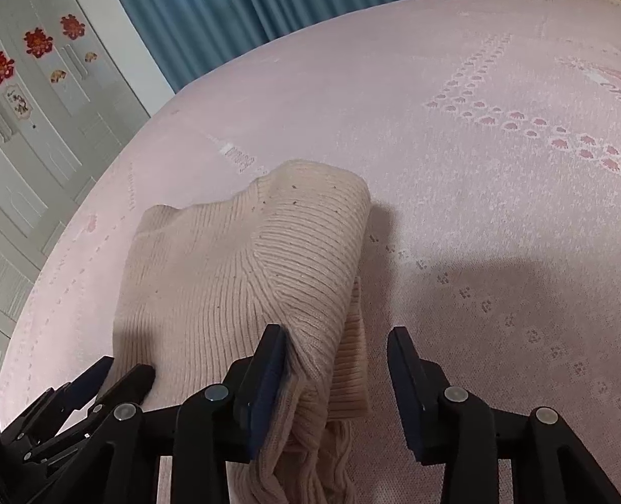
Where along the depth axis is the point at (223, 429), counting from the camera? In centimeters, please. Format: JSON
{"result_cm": 6.7}
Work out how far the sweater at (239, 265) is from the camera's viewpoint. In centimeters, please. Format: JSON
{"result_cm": 14.9}
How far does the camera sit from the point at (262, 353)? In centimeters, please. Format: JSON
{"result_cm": 9.6}
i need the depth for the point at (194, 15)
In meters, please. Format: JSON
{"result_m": 1.432}
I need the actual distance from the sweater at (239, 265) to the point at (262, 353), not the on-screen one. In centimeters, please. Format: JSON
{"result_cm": 6.2}
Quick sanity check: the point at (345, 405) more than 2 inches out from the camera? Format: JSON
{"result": true}
